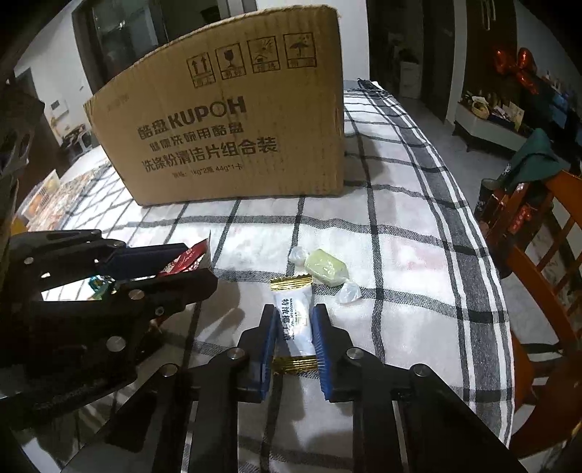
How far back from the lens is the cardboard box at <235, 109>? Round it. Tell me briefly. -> The range from the camera to the cardboard box at <235, 109> is 0.13 meters.
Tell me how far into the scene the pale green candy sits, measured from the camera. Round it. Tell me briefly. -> The range from the camera to the pale green candy is 0.14 meters.
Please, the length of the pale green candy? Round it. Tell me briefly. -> The length of the pale green candy is about 0.03 meters.
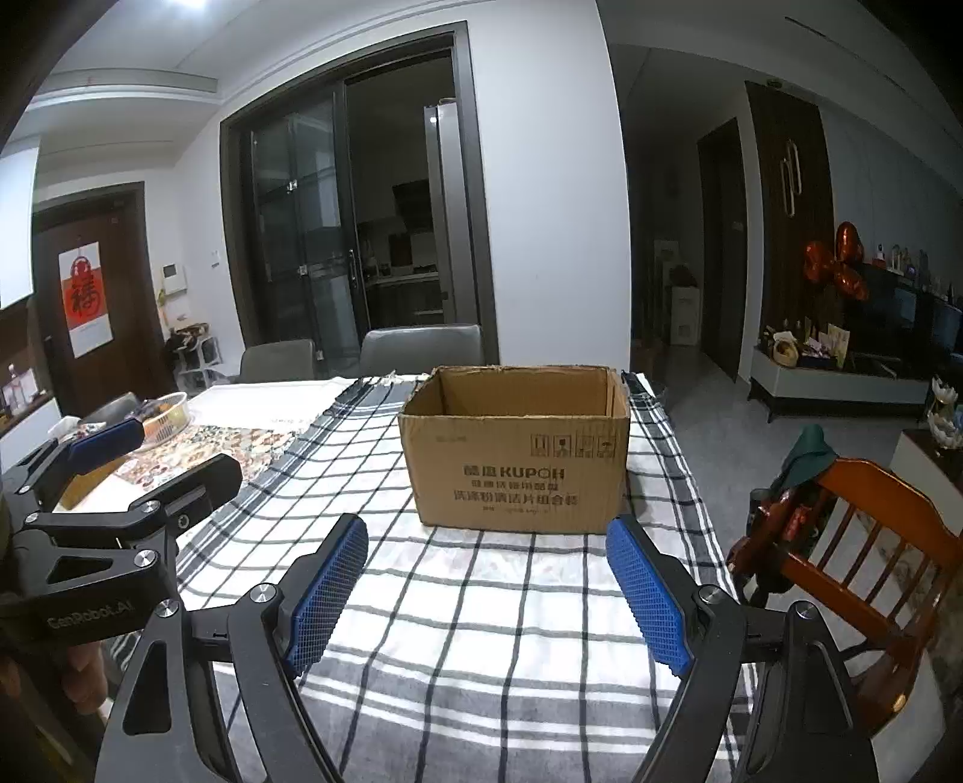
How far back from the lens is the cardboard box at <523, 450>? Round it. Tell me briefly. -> The range from the camera to the cardboard box at <523, 450> is 0.36 meters.
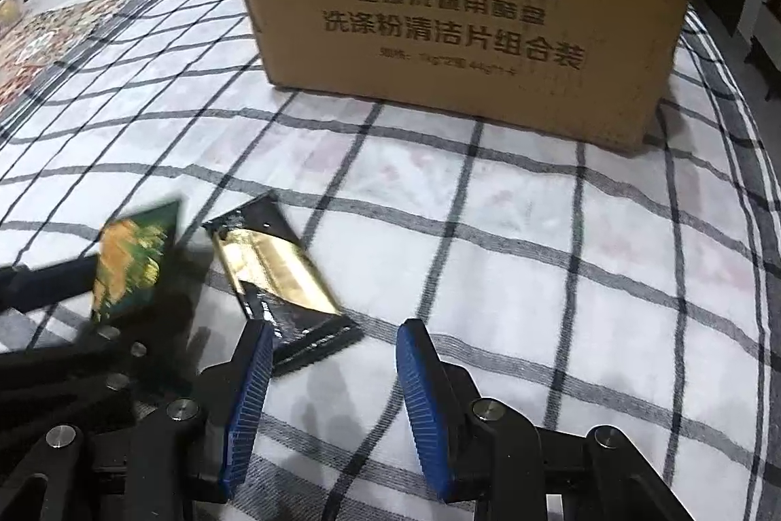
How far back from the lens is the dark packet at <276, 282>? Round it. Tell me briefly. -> The range from the camera to the dark packet at <276, 282> is 0.17 meters.
